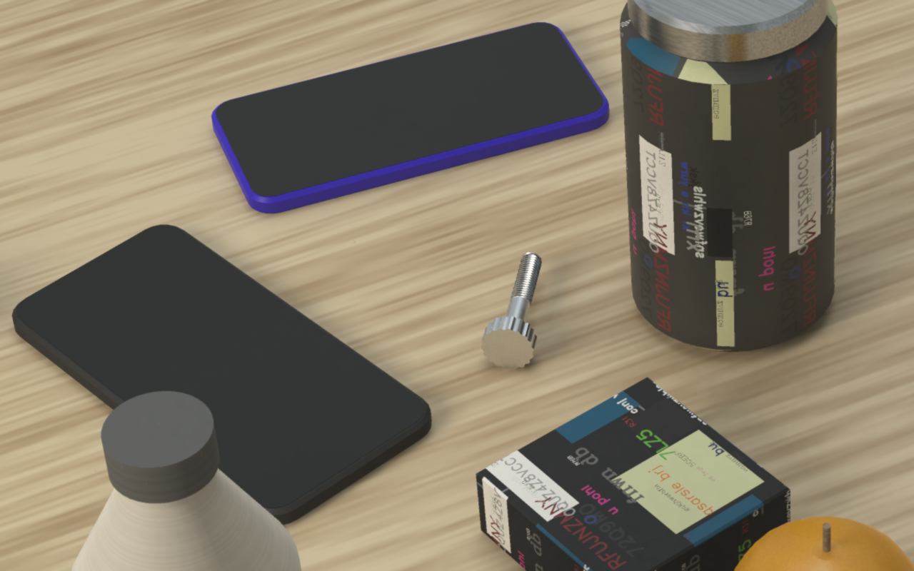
The depth of the surface at (225, 361) is 108 centimeters.
Comparing the box at (630, 492) with the phone at (408, 117), the object at greater depth is the phone.
The bolt at (513, 328) appears at a camera distance of 107 centimeters.
The surface at (747, 291) appears at a camera distance of 105 centimeters.
Relative to the camera, the surface at (373, 429) sits at a depth of 105 centimeters.
Relative to the camera, the surface at (503, 233) sits at a depth of 114 centimeters.
Relative to the camera, the surface at (842, 8) sits at a depth of 124 centimeters.
The surface at (763, 114) lies at roughly 101 centimeters from the camera.
